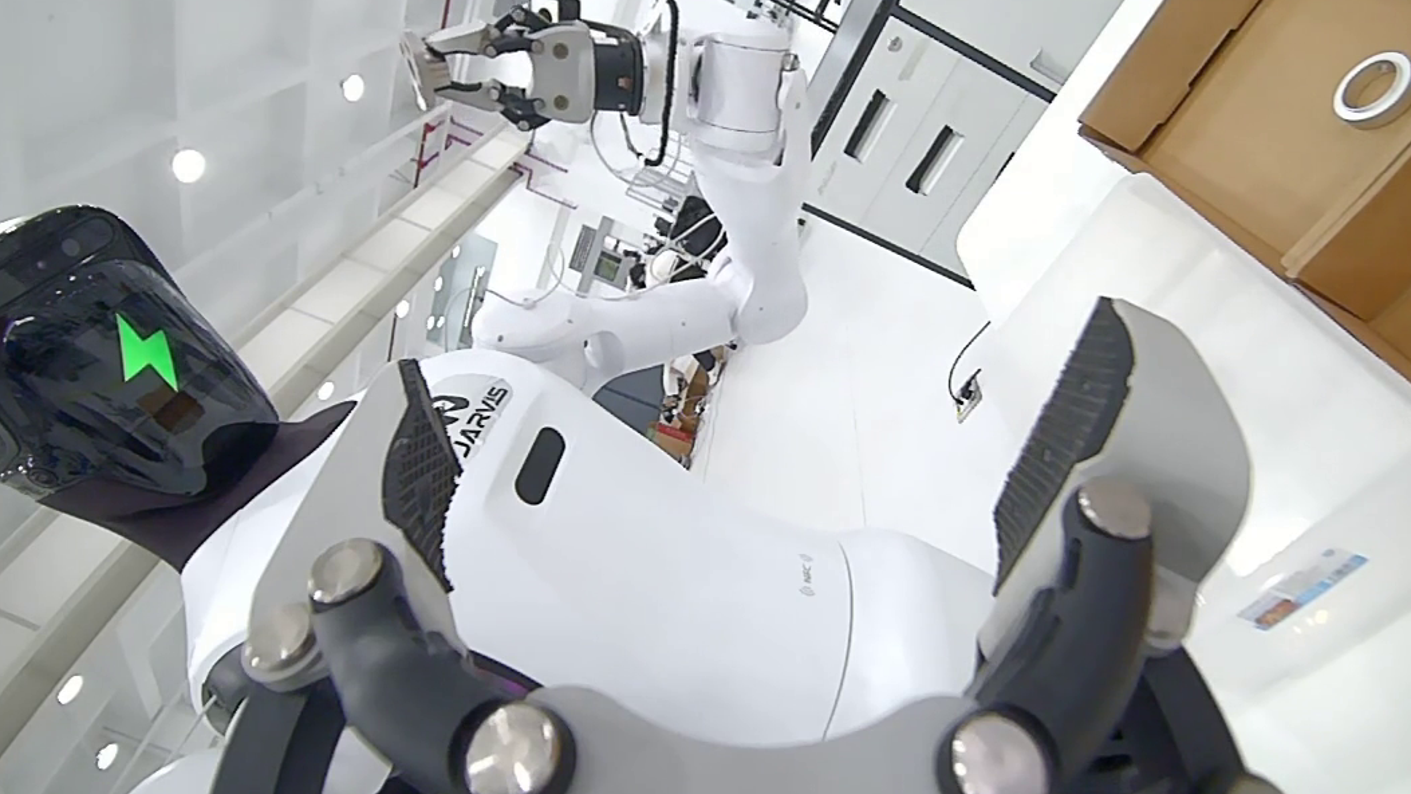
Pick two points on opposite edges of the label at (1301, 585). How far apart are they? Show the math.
Actual size ≈ 6.8 cm
Edge pixels: (1248, 621), (1351, 552)
Apparent size = sqrt((1351 - 1248)^2 + (621 - 552)^2) = 124 px
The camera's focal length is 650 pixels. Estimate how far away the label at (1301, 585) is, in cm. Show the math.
Depth = focal length * actual size / apparent size = 650 * 6.8 / 124 = 35.6 cm
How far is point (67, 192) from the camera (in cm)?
377.1
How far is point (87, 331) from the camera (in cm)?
41.4
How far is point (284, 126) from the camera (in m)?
5.204
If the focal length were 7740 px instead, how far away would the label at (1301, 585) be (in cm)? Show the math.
Depth = focal length * actual size / apparent size = 7740 * 6.8 / 124 = 424.5 cm
